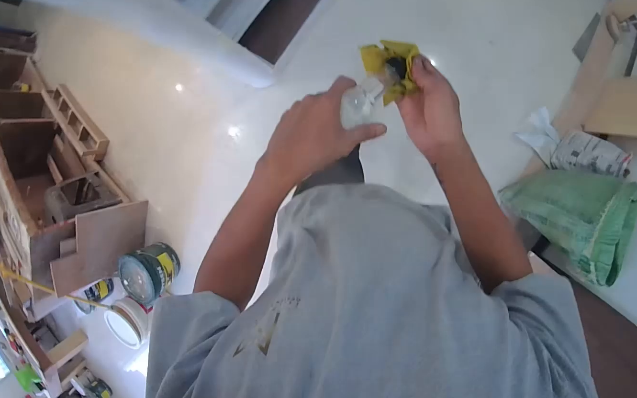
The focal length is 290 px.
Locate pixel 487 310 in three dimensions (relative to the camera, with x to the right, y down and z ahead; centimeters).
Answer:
(16.1, 11.3, 23.8)

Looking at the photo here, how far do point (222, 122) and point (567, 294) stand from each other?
1.494 metres

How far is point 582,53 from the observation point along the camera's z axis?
3.242ft

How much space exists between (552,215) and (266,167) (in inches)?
48.78

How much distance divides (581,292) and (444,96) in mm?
1139

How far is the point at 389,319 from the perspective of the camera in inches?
9.09

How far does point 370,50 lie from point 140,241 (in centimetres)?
187.2

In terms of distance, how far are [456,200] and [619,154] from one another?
1.285 meters

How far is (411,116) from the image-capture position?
373 mm

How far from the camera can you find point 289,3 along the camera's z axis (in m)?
1.031

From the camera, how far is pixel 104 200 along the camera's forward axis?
1477 millimetres

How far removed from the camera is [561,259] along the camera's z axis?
970mm

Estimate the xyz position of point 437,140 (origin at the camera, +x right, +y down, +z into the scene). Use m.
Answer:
(0.148, -0.073, 0.341)

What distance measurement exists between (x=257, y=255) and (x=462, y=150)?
296 mm

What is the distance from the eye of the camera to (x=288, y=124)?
0.340 metres

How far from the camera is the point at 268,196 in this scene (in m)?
0.331

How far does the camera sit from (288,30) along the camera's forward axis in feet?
3.814

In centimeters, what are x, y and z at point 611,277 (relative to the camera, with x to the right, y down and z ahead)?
(105.0, 32.1, 63.7)
